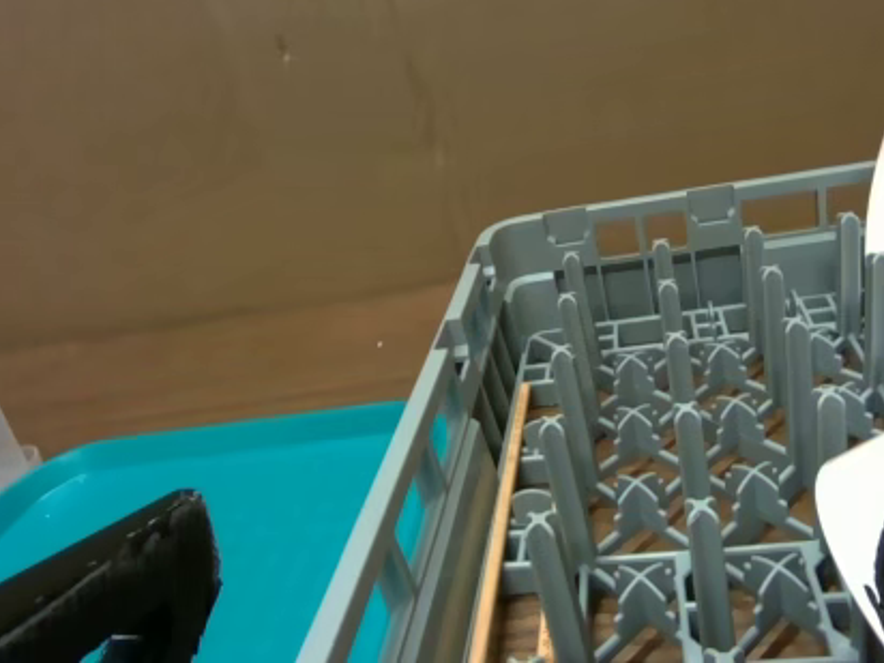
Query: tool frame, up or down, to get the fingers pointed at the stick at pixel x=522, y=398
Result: For pointing at the stick at pixel x=522, y=398, the required vertical shift in the gripper's frame is down.
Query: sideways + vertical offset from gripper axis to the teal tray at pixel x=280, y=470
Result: It's 164 mm to the left and 217 mm down in the gripper's frame.
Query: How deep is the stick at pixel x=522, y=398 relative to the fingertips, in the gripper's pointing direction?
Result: Approx. 278 mm.
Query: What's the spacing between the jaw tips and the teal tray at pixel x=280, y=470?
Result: Around 381 mm, I'd say.
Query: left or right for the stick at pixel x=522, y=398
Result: left
